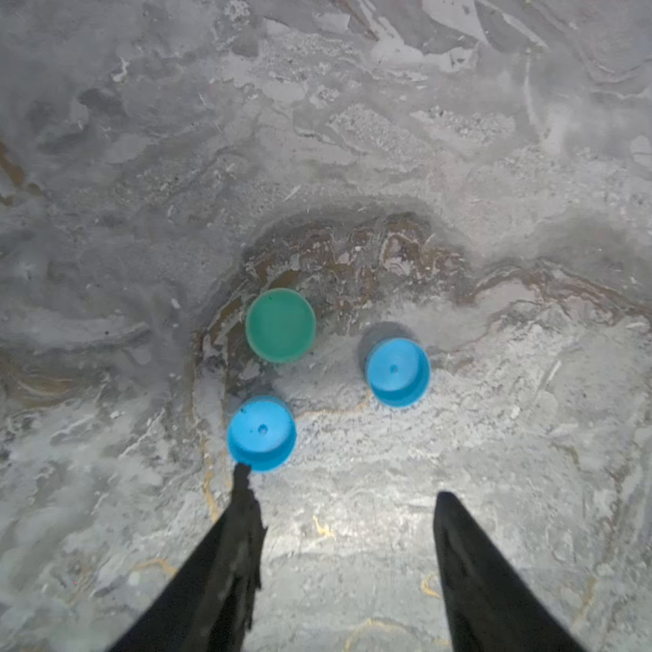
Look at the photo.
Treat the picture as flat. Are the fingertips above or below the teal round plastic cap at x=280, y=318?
In the picture, the fingertips are below the teal round plastic cap at x=280, y=318.
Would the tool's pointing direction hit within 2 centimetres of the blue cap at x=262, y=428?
No.
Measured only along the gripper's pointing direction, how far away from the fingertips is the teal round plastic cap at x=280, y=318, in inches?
Looks like 2.5 inches.
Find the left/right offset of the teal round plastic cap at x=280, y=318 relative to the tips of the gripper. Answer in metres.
0.026 metres to the left, roughly.
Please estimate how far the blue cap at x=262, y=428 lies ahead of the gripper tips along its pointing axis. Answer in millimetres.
About 43 millimetres.
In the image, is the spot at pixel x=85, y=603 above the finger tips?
No.
